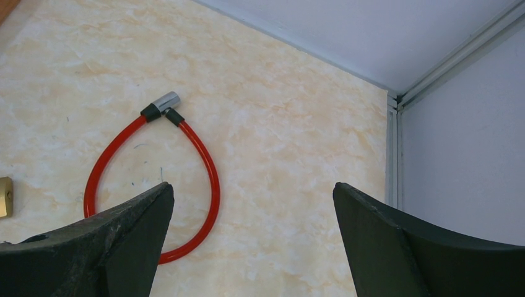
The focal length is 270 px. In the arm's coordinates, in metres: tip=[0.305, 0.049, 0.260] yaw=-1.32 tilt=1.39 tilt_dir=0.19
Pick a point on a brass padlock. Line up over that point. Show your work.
Brass padlock: pixel (6, 182)
Where the gripper would land: (202, 252)
Offset right in the image ≈ -0.234 m
Offset up in the image ≈ 0.064 m
Image right, in the arm's axes = (cos(yaw), sin(yaw)) = (cos(-1.32), sin(-1.32)) = (0.248, -0.969)
Image up, in the arm's axes = (-sin(yaw), cos(yaw)) = (0.969, 0.248)
Move = offset right · image right + offset up · image up = -0.234 · (0.248, -0.969) + 0.064 · (0.969, 0.248) = (0.004, 0.243) m
New position = tip + move = (0.305, 0.049) + (0.004, 0.243) = (0.309, 0.292) m
Distance to move = √(0.004² + 0.243²) = 0.243 m
Lined up to begin with (within 0.02 m)? 0.243 ≥ 0.02, so no
